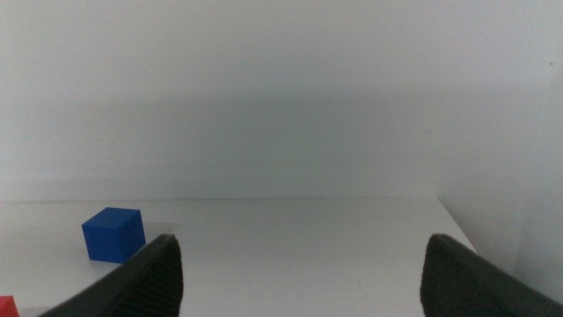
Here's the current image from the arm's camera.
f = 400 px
Depth-wise, along the approach, the blue cube @ <114, 232> lies in front of the fingers by 31.9 centimetres.
Relative to my fingers, the blue cube @ <114, 232> is on my left.
